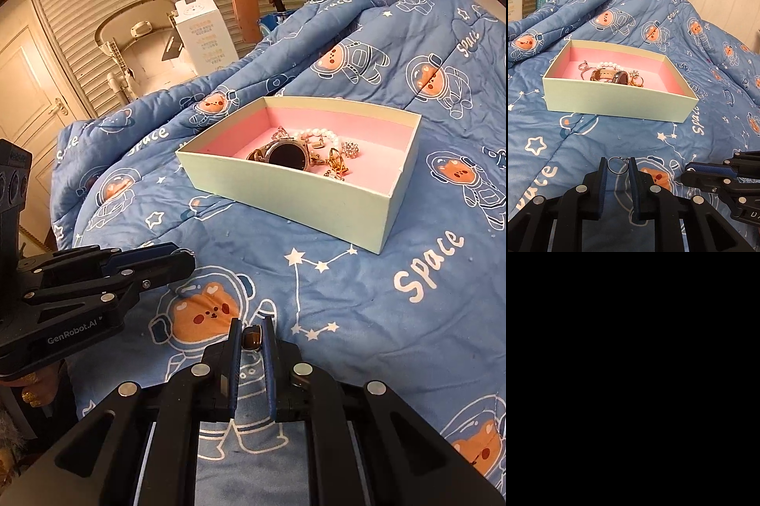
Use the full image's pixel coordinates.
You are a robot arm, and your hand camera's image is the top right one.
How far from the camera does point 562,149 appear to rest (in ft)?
0.419

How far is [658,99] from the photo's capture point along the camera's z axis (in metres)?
0.171

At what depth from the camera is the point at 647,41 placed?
13.77 inches

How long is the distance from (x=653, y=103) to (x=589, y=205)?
0.138 m

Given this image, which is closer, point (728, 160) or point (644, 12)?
point (728, 160)

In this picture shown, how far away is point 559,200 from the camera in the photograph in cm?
6.8

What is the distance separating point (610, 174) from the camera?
0.128 m

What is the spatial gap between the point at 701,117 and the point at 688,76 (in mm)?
166

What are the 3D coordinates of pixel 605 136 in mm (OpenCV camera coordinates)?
(-32, 11, 157)

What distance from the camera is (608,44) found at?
23.6 cm

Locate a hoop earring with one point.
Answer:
(616,165)

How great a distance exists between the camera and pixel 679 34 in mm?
398

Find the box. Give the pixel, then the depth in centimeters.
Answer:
(617, 105), 16.8 centimeters

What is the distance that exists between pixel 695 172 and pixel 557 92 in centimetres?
16.9

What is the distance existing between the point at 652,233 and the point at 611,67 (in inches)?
10.97

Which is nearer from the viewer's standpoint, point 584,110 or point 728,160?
point 728,160

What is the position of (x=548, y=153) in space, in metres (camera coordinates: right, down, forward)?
(-0.083, 0.027, 0.119)

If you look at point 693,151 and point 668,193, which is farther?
point 693,151

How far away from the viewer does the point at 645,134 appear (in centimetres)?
17.8
